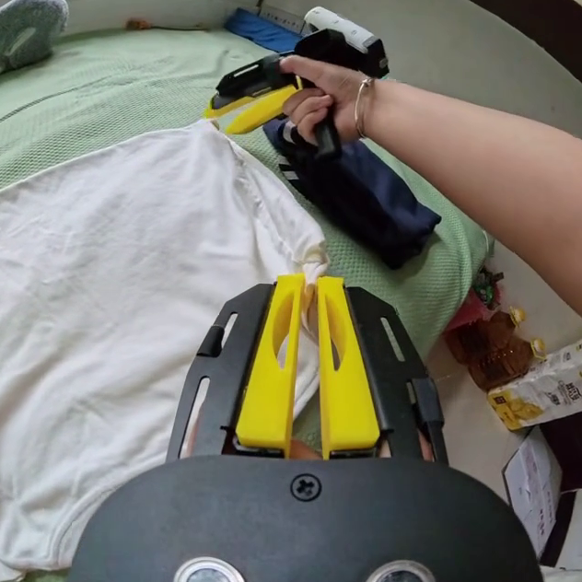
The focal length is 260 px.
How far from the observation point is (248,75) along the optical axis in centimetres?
20.8

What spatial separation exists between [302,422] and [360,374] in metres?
0.14

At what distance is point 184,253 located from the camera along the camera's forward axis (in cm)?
21.6

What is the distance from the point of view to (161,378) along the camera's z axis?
0.538 feet

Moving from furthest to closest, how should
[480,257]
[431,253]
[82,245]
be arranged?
1. [480,257]
2. [431,253]
3. [82,245]

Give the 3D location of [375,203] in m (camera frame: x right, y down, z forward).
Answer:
(0.094, -0.099, 0.270)

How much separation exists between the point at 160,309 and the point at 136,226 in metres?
0.09

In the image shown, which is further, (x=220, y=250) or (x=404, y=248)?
(x=404, y=248)

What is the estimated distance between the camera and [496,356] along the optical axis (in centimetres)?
79.5

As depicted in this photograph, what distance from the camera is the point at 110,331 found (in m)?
0.17

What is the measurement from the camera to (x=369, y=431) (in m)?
0.06

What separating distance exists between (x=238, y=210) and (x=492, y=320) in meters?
0.99

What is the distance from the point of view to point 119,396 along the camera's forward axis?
147 millimetres

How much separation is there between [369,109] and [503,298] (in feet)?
3.20

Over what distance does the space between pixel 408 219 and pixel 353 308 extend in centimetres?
27.7

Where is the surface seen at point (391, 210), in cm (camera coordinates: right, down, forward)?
(13.4, -10.9, 31.9)

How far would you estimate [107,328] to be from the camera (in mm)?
165

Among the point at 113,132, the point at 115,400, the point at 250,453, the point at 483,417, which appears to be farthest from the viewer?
the point at 483,417

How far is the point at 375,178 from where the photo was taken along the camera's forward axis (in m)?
0.34

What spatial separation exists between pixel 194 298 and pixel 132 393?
0.09 m

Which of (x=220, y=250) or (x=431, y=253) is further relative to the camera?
(x=431, y=253)

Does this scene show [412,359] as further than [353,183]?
No

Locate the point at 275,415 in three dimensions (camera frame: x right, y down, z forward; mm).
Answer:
(-5, 35, 67)
